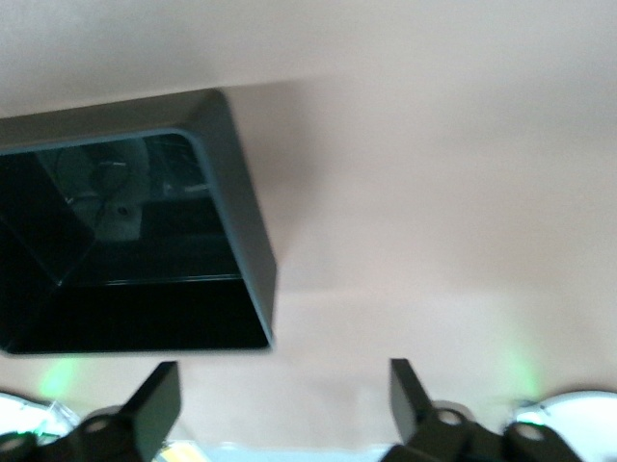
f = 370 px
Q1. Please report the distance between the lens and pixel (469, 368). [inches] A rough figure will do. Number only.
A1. 22

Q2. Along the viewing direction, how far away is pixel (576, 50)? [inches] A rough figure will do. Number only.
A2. 11

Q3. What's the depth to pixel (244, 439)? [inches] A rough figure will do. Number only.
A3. 31

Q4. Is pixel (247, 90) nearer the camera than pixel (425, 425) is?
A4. No.

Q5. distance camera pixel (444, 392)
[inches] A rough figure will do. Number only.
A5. 23

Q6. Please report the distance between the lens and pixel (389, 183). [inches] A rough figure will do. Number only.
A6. 14

